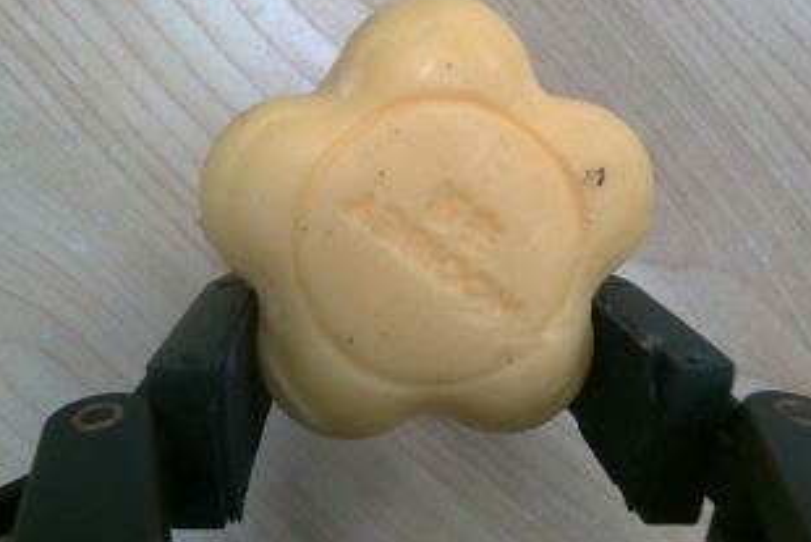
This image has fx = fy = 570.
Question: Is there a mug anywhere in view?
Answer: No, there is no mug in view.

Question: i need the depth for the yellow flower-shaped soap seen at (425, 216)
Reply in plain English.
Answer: The range from the camera to the yellow flower-shaped soap seen at (425, 216) is 6.6 centimetres.

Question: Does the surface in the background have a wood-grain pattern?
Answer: Yes, the surface shows a light wood-grain pattern.

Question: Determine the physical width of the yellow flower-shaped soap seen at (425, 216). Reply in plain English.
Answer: Width-wise, the yellow flower-shaped soap seen at (425, 216) comes in at 5.6 centimetres.

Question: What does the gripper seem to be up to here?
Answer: It seems to be grasping a yellow, flower-shaped object between its two dark jaws.

